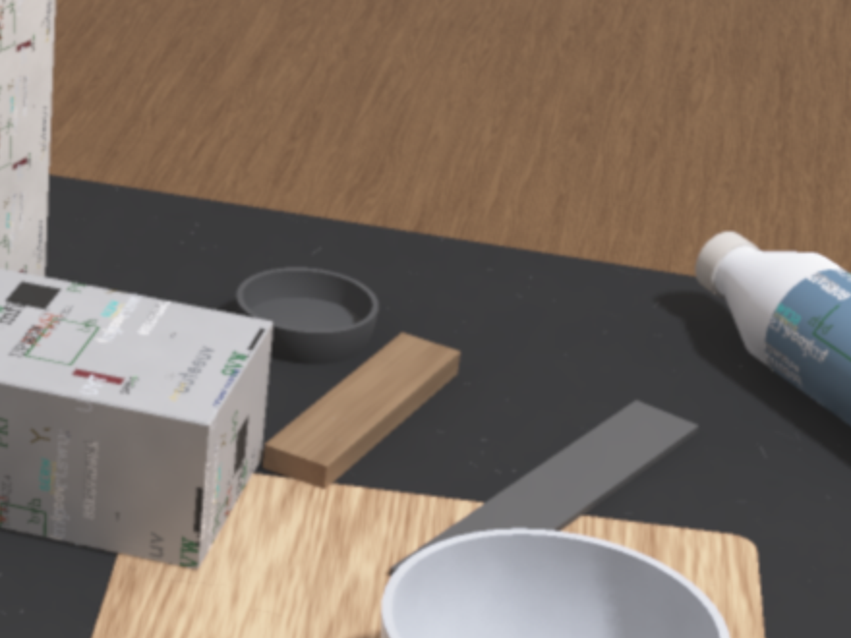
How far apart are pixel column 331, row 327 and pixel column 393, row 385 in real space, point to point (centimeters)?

About 7.3 centimetres

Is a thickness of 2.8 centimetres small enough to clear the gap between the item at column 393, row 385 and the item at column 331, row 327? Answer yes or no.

No

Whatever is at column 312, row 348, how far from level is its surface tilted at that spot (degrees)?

About 81°

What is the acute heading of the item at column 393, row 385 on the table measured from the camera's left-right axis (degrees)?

About 63°

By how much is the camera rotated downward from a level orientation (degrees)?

About 27°

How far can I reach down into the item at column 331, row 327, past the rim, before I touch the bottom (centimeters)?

About 1.4 centimetres

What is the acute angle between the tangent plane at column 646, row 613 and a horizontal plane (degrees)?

About 77°

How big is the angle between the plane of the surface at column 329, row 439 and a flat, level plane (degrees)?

About 0°

